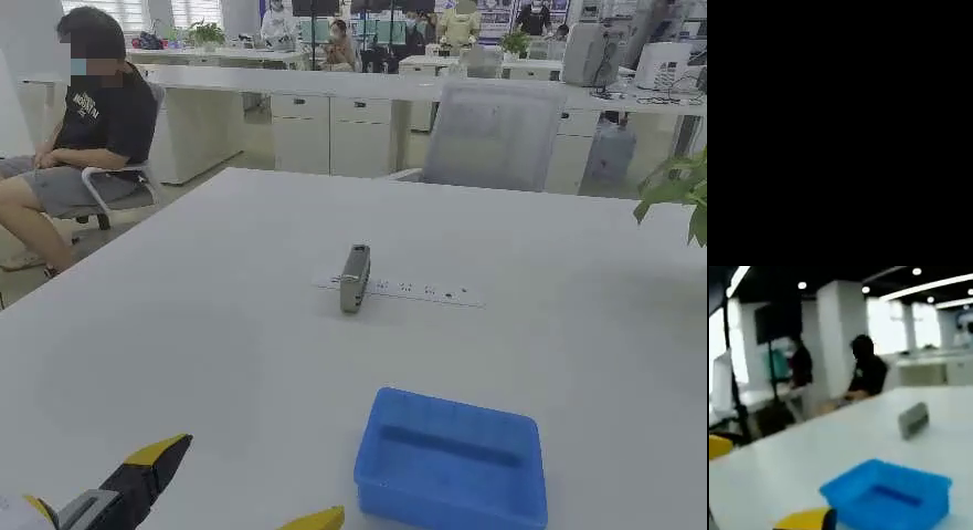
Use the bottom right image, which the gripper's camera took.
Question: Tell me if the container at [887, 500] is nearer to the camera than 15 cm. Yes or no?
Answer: no

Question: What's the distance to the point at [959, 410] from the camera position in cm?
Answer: 73 cm

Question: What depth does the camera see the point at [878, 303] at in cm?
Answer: 515 cm

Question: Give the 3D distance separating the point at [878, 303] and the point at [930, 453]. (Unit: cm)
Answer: 520 cm

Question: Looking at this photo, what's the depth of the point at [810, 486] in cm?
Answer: 47 cm

